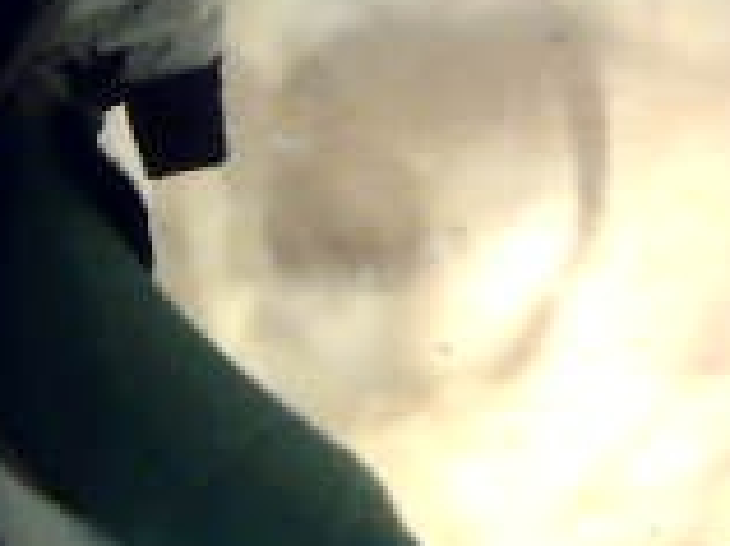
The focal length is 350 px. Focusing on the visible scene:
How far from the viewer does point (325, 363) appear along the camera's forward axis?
7.82 inches

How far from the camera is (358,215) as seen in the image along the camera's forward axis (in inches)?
6.81

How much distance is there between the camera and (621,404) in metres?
0.14

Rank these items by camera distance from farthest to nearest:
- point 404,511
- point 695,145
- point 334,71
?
point 404,511, point 334,71, point 695,145

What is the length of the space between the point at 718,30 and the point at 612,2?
0.191 ft

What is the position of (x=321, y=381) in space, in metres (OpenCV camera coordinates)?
(-0.027, 0.058, 0.203)

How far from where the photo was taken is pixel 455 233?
158mm

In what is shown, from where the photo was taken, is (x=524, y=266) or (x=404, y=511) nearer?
(x=524, y=266)

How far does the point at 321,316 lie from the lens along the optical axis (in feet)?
0.63

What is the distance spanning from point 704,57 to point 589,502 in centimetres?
28.1

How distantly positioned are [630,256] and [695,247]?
0.04m

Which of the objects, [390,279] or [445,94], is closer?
[445,94]

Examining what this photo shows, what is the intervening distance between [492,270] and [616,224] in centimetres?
6.4

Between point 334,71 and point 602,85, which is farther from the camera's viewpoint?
point 334,71

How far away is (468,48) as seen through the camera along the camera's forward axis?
0.14 m

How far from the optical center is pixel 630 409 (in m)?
0.14

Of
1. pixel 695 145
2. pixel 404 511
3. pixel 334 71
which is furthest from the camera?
pixel 404 511

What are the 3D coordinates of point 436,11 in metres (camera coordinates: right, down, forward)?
(0.017, -0.117, 0.142)

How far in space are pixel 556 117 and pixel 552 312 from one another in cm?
9.2

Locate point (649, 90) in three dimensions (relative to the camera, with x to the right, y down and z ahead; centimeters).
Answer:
(11.3, -9.1, 11.1)

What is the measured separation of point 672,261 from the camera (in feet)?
0.40

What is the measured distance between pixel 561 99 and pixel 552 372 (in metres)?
0.14

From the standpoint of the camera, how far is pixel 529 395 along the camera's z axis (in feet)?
0.54
